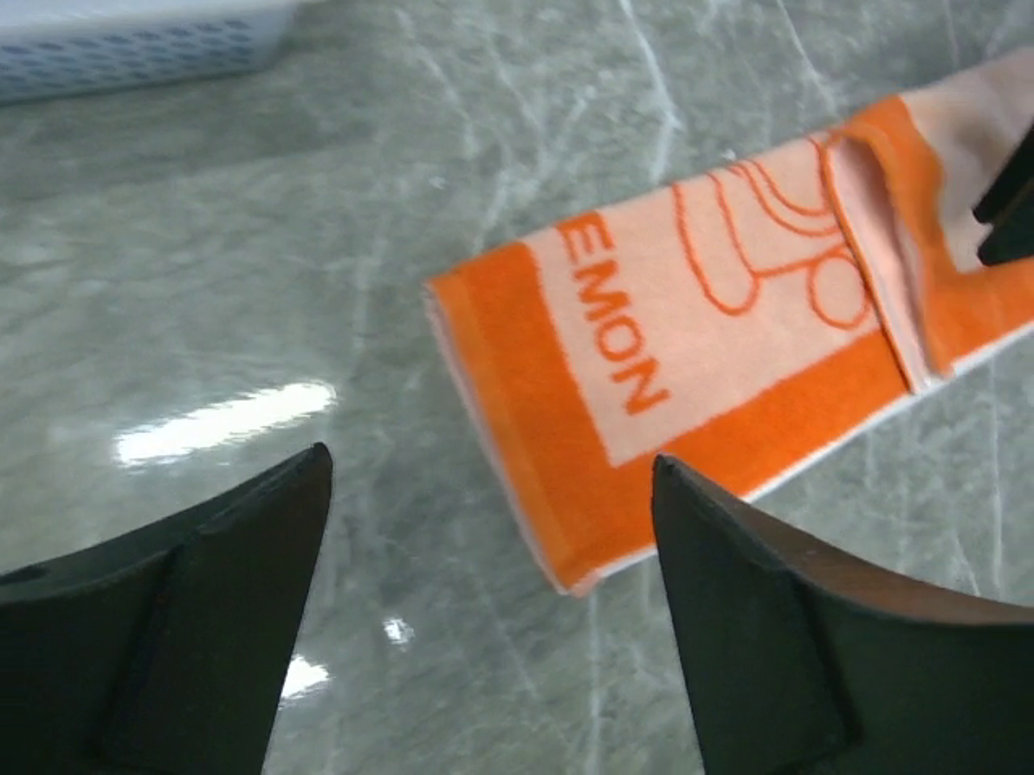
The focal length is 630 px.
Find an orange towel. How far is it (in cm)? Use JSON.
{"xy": [731, 318], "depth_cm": 35.2}
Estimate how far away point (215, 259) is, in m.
0.287
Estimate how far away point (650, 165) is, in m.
0.357
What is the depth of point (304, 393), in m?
0.293
